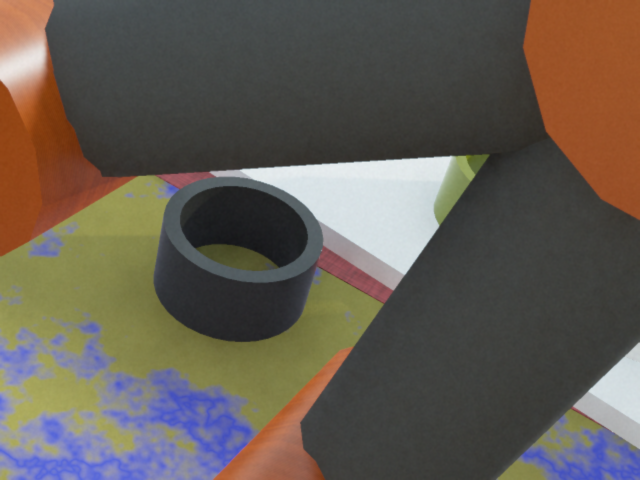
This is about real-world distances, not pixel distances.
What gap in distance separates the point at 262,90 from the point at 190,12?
3.3 centimetres

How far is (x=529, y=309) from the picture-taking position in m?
0.252

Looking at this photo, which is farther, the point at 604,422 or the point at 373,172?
the point at 373,172

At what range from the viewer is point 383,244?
64.6cm

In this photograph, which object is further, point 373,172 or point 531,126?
point 373,172

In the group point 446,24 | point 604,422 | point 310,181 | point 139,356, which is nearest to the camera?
point 446,24

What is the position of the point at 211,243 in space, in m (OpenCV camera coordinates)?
(-0.069, 0.002, 0.633)

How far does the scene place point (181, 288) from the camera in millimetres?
561

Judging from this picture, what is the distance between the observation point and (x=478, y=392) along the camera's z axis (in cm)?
27.5

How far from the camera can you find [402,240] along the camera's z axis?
0.654 meters

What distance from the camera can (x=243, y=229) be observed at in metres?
0.629

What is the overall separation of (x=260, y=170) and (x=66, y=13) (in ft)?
1.237

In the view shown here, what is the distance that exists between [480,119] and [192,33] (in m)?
0.085

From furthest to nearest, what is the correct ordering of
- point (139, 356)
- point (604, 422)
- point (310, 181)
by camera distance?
point (310, 181) → point (604, 422) → point (139, 356)

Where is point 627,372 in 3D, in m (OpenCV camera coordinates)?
(0.188, 0.081, 0.605)

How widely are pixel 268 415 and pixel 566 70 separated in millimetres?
368

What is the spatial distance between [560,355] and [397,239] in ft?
1.300

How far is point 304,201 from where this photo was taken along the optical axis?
2.170 feet

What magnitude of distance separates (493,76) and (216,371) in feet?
1.182

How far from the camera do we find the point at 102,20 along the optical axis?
0.289 metres

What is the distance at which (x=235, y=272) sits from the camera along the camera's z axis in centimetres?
54.7

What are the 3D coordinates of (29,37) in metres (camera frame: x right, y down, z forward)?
(-0.087, -0.061, 0.298)

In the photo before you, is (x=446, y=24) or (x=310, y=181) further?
(x=310, y=181)
